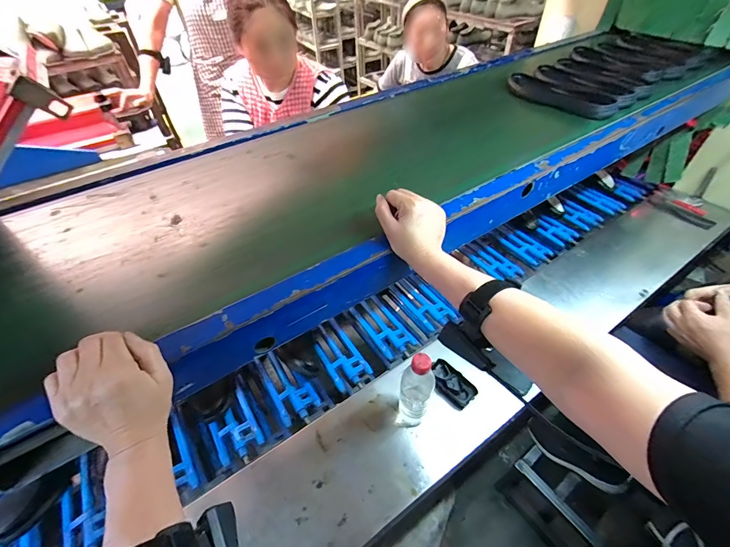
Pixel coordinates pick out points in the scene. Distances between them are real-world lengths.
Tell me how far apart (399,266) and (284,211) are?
8.37 inches

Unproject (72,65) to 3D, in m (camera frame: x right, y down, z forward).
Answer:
(-1.096, -0.779, 1.289)

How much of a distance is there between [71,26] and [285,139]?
1.348 m

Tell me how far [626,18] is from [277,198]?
4.884ft

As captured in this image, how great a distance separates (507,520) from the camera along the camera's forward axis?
113.6cm

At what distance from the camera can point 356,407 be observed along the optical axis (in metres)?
0.742

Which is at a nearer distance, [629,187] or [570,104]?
[570,104]

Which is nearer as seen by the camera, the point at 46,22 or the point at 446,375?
the point at 446,375

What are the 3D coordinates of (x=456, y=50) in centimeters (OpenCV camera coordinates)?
(39.2, -95.6, 147.5)

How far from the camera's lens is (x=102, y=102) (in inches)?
47.22

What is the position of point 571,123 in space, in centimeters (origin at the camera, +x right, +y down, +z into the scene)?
(46.3, -33.7, 77.2)

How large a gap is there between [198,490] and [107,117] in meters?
1.286

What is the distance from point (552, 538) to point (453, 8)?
230.2cm

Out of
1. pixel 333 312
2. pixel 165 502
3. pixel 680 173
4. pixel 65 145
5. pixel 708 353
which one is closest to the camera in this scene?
pixel 165 502

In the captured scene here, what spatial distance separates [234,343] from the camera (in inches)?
16.64

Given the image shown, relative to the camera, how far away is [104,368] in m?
0.322

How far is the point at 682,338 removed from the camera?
2.133ft

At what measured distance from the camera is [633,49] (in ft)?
3.607

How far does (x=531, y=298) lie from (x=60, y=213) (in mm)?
714

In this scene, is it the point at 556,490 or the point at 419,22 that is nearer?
the point at 556,490

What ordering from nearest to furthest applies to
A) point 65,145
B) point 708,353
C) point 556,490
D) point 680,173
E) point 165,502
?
point 165,502, point 708,353, point 556,490, point 65,145, point 680,173

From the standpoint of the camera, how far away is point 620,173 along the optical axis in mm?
1371

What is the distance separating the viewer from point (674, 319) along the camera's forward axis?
0.662m
